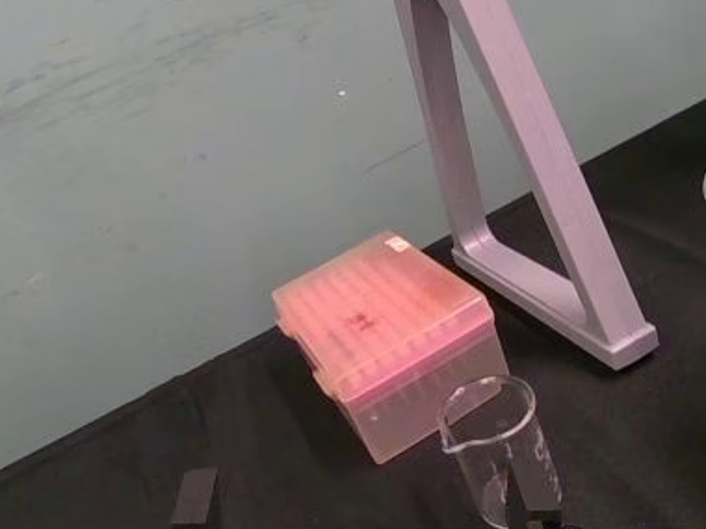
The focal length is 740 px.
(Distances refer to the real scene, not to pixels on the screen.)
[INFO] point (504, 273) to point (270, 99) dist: 348 millimeters.
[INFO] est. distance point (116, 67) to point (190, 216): 144 millimeters.
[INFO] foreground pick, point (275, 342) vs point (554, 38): Point (275, 342).
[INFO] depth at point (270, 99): 638 millimeters.
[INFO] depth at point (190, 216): 654 millimeters.
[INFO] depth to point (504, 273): 359 millimeters.
